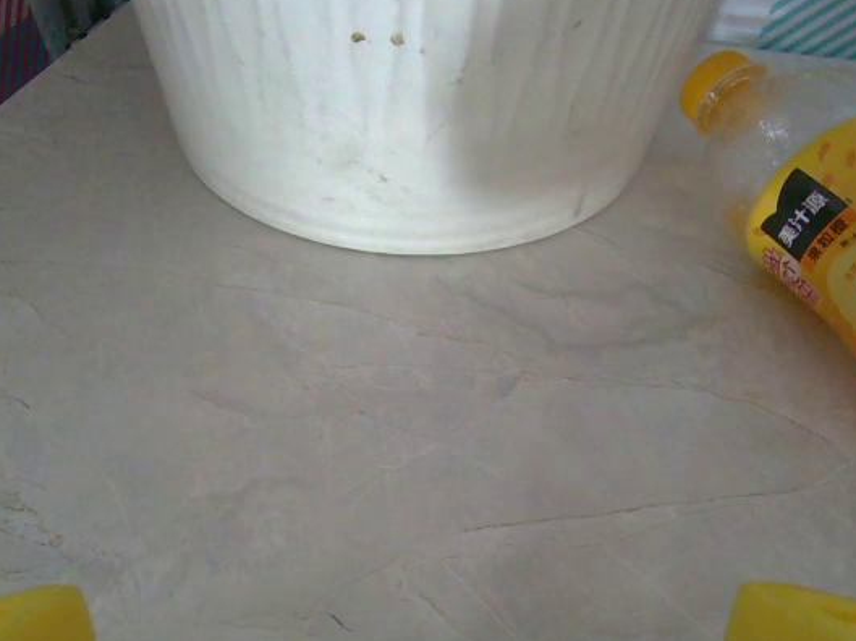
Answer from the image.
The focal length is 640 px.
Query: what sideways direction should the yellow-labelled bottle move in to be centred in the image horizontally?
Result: Left
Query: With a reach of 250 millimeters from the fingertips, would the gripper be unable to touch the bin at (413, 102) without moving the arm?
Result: No
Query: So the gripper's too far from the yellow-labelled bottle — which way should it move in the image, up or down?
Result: Up
